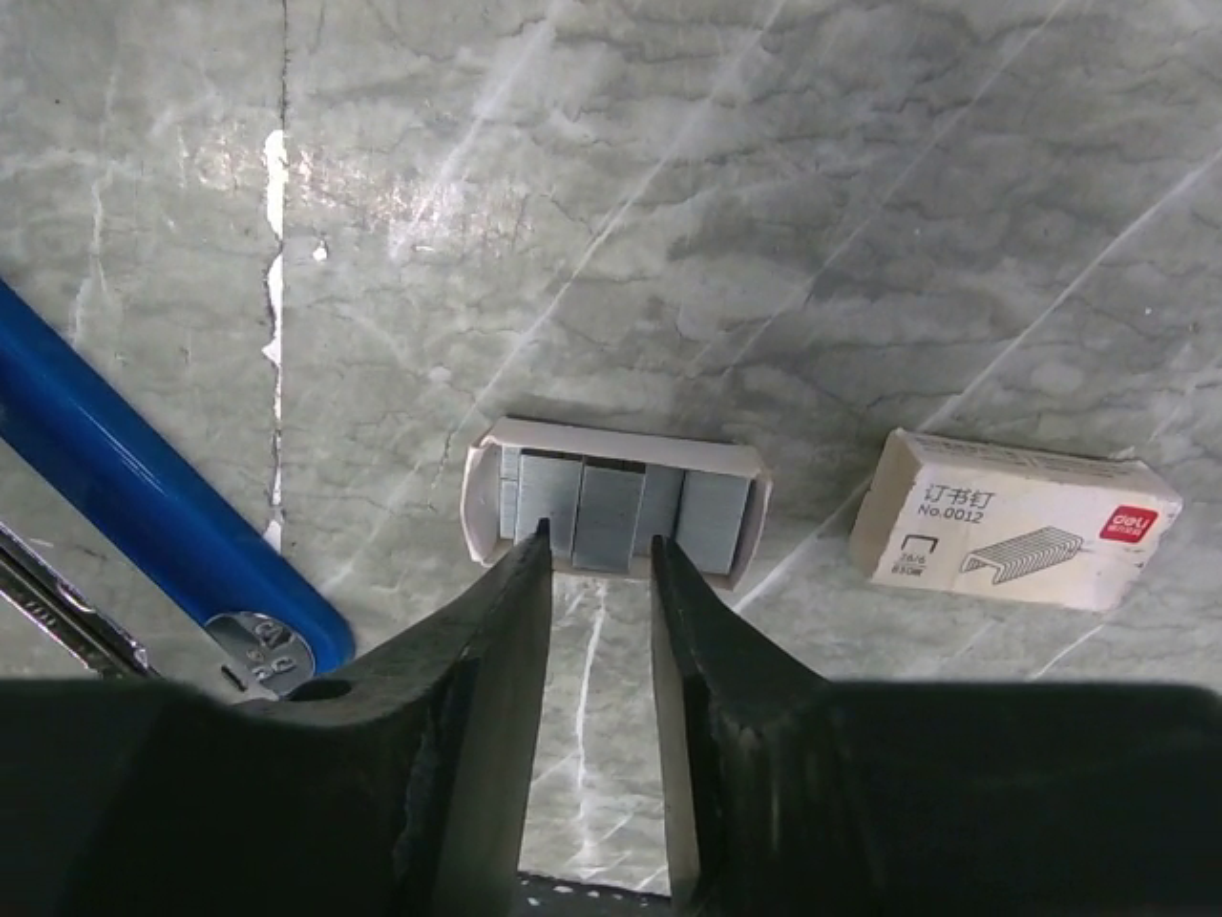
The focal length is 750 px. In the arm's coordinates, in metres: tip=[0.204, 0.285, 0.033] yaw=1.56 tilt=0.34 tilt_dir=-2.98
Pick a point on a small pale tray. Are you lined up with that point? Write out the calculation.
Small pale tray: at (611, 501)
Going straight down, the gripper lands at: (601, 523)
Gap right in the image ≈ 0.002 m
Gap up in the image ≈ 0.005 m
Image right, in the arm's axes = (cos(yaw), sin(yaw)) = (cos(1.56), sin(1.56)) = (0.011, 1.000)
Image up, in the arm's axes = (-sin(yaw), cos(yaw)) = (-1.000, 0.011)
Move = gap right × image right + gap up × image up = 0.002 × (0.011, 1.000) + 0.005 × (-1.000, 0.011) = (-0.005, 0.002) m
New position = tip + move = (0.204, 0.285) + (-0.005, 0.002) = (0.199, 0.287) m
Distance to move = √((-0.005)² + 0.002²) = 0.005 m
Lined up (within 0.02 m)? 0.005 < 0.02, so yes
